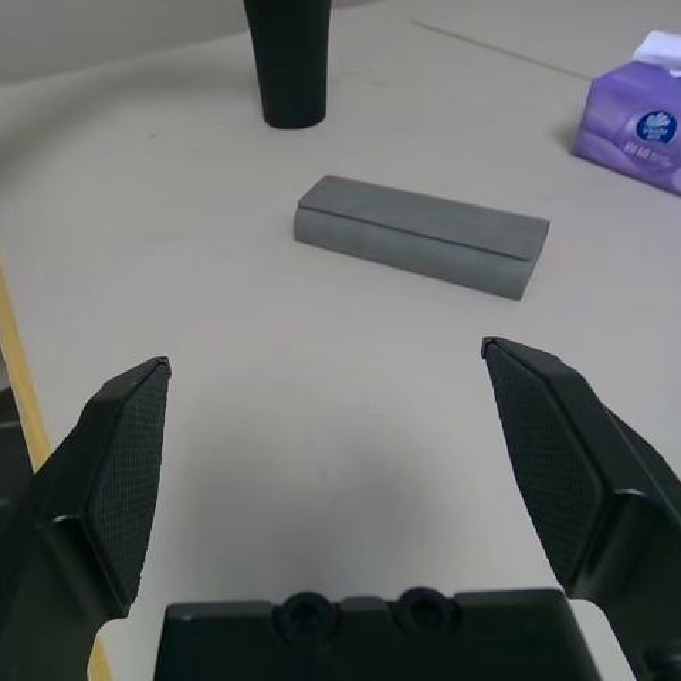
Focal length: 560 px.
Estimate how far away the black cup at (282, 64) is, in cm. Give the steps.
Actual size ≈ 6.3 cm
Endpoints: (257, 64), (327, 64)
Size in pixels = 327 - 257 = 70 px
Depth = focal length · actual size / size in pixels = 560 · 6.3 / 70 = 50.4 cm
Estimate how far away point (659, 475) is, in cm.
7.9
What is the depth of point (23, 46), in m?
1.02
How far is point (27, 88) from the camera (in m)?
0.68
